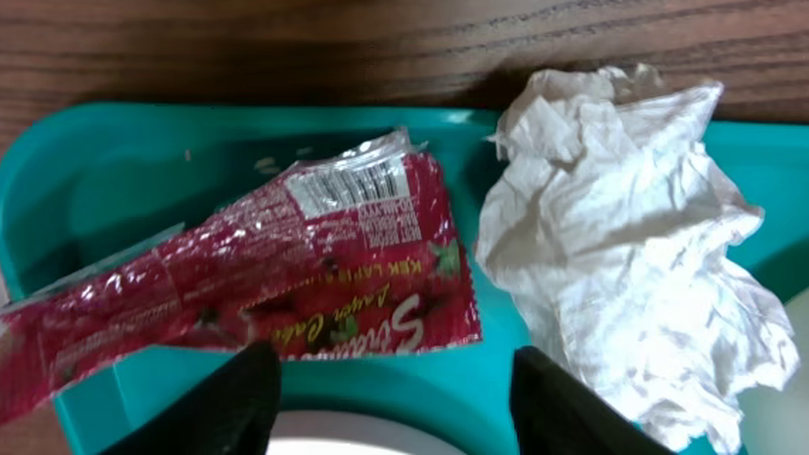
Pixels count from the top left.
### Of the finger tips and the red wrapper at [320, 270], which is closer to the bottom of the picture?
The finger tips are closer to the bottom edge than the red wrapper at [320, 270].

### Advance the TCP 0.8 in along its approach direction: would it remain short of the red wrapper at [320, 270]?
yep

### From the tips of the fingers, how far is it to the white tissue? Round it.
Measured from the fingertips, the white tissue is 2 in away.

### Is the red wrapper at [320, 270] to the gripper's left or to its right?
Aligning the TCP with the red wrapper at [320, 270] requires a shift to the left.

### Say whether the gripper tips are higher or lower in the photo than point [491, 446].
The gripper tips are higher in the photo.

